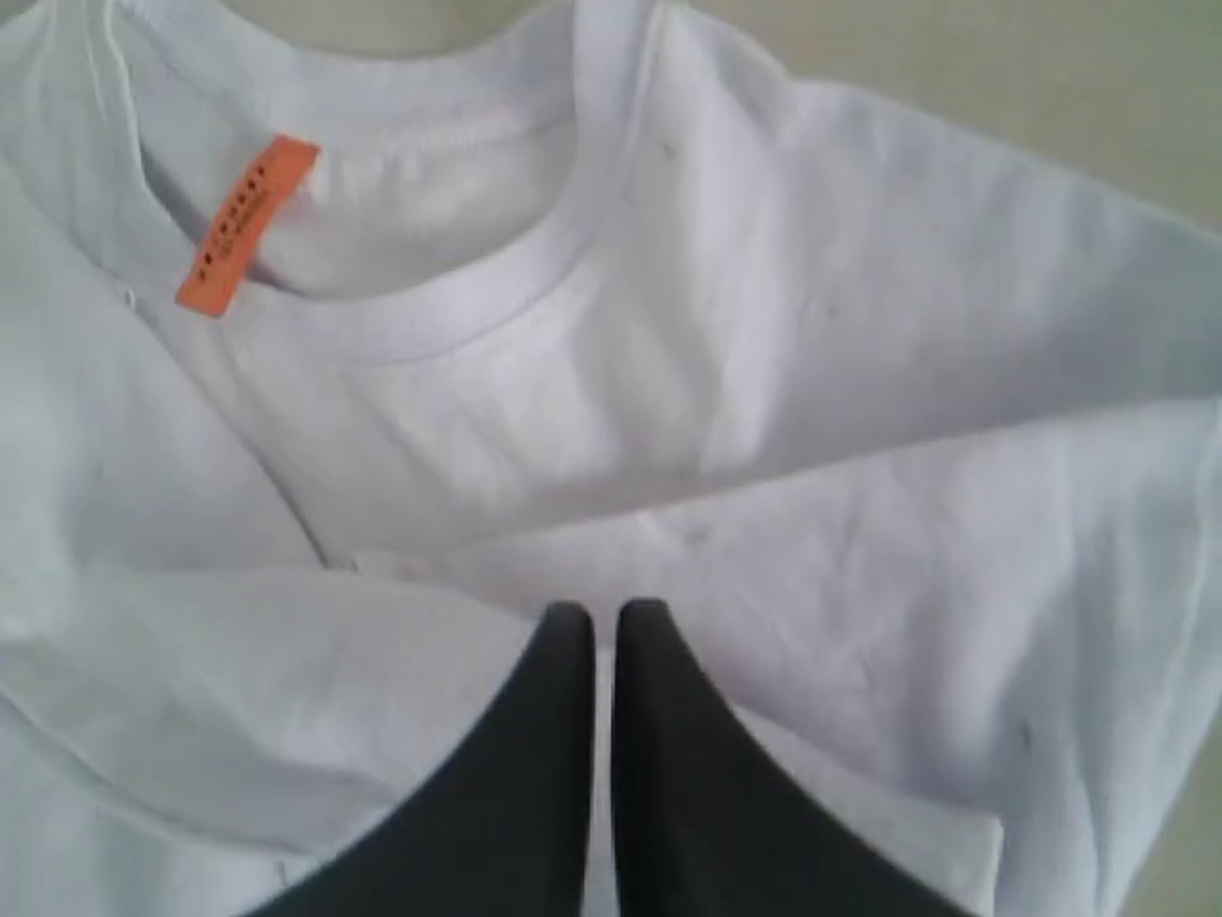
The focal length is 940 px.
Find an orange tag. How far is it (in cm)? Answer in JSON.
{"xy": [277, 170], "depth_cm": 25.4}
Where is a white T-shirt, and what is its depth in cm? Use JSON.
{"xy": [613, 314], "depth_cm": 21.0}
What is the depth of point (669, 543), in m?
0.200
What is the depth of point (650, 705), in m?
0.090
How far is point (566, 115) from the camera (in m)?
0.221
